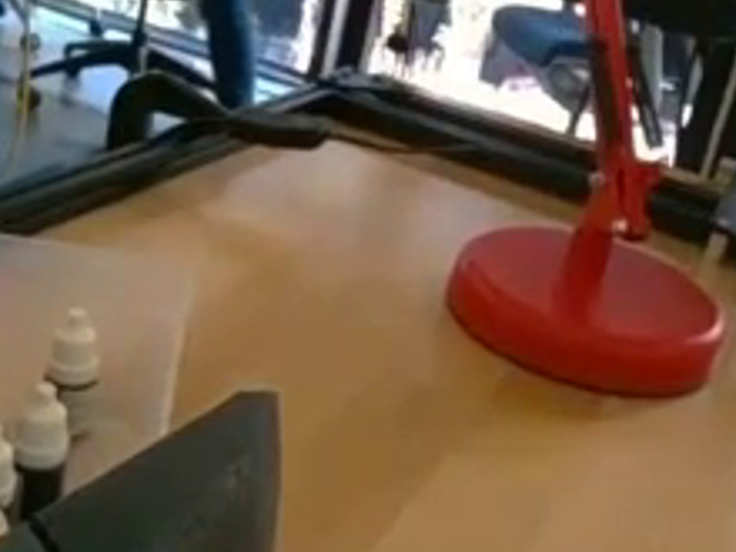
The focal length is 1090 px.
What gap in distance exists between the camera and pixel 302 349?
0.504 m

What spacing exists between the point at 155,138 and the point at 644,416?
0.344 m

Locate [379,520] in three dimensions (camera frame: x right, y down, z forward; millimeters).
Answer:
(5, 90, 401)

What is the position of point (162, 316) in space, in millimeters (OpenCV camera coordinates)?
(-73, 14, 391)

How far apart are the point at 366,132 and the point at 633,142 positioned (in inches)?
11.48

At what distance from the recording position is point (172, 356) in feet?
1.281

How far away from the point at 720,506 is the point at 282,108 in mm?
455

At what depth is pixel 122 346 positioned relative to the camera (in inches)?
15.61

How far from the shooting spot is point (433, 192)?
28.91 inches

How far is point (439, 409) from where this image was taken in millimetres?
480

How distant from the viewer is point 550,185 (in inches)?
30.92

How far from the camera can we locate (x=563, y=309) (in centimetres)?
54.0

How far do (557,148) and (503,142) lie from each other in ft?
0.137

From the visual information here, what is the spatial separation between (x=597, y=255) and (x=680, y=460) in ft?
0.462

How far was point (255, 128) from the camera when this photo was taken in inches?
26.72

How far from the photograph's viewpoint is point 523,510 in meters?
0.424

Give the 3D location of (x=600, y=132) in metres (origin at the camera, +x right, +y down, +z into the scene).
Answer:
(0.125, -0.077, 0.574)
